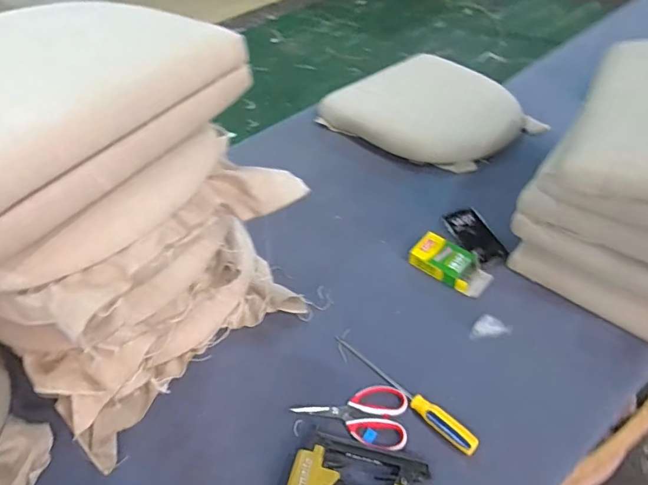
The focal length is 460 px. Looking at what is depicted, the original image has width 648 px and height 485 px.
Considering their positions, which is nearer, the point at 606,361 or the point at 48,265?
the point at 48,265

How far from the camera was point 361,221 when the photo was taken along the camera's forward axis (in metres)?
1.047

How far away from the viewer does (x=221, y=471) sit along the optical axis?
71.8cm

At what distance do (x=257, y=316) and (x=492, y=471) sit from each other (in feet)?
1.563

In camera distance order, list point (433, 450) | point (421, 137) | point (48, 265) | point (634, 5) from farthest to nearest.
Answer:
point (634, 5), point (421, 137), point (433, 450), point (48, 265)

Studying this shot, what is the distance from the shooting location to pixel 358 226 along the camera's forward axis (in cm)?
104.0

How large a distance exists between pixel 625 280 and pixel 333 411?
55.1 centimetres

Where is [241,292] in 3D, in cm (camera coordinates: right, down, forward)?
(-16.3, 9.8, 91.5)

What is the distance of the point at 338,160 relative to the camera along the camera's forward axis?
118.0 cm

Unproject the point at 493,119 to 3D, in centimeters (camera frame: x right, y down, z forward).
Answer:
(42.5, -30.9, 116.5)

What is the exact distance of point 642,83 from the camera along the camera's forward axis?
77.5 cm

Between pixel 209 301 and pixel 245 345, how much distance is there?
107mm

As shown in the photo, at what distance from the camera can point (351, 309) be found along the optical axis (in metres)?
0.910

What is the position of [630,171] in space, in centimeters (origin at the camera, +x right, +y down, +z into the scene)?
(42.2, -9.8, 64.1)

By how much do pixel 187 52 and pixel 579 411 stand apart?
0.799 metres

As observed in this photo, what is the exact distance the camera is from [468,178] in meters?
1.139

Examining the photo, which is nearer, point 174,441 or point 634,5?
point 174,441

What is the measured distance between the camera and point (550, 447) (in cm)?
71.5

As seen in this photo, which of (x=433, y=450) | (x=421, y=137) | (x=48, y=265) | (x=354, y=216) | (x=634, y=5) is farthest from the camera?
(x=634, y=5)

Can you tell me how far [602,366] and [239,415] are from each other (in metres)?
0.614

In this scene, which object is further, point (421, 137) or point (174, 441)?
point (421, 137)

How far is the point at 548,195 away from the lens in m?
0.804

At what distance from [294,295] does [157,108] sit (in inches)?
16.96
